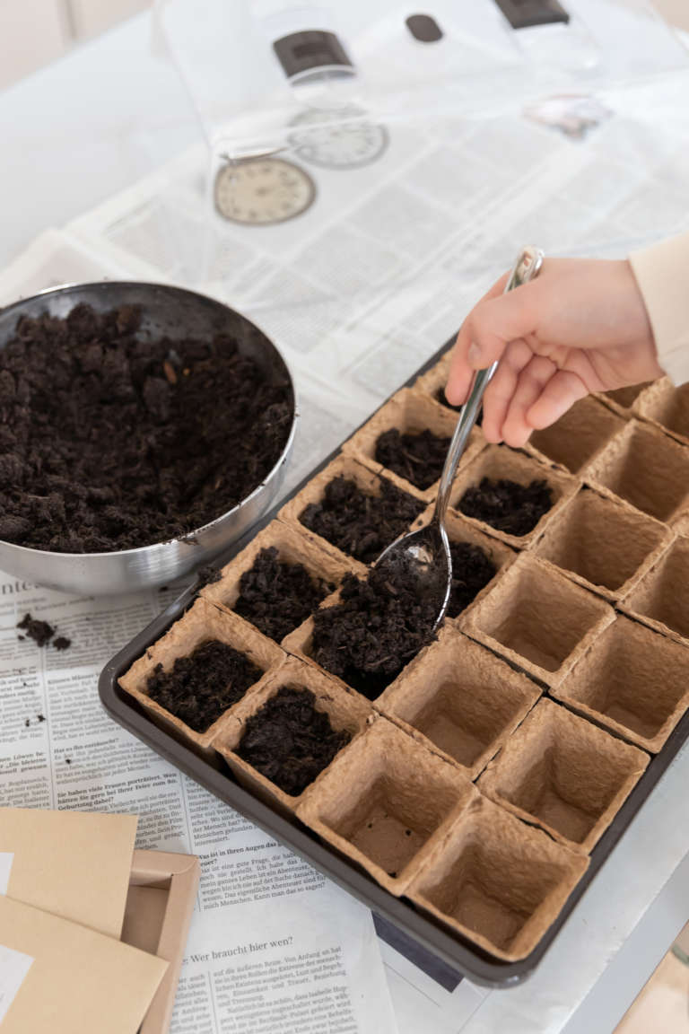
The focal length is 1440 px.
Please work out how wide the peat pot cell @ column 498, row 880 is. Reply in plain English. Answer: From the image, the width of the peat pot cell @ column 498, row 880 is estimated at 5.4 centimeters.
